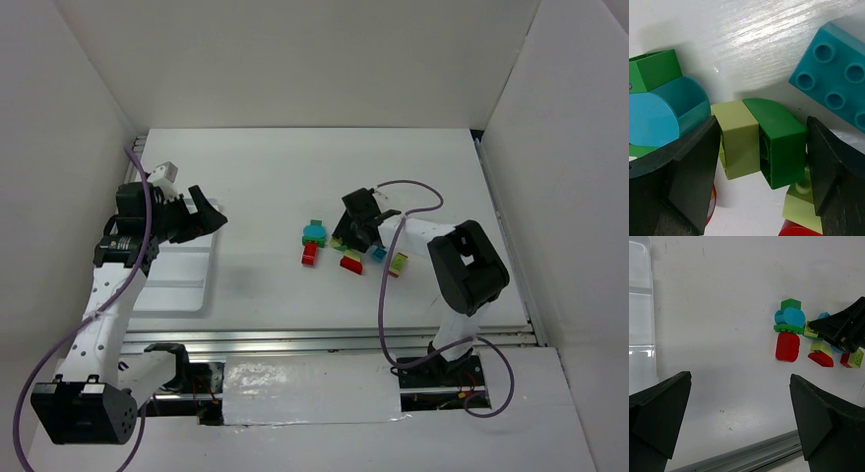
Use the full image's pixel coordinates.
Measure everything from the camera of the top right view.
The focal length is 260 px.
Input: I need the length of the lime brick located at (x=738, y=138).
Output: 4.3 cm
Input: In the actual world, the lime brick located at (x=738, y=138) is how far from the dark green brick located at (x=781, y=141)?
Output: 2.3 cm
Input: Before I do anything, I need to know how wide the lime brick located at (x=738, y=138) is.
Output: 1.9 cm
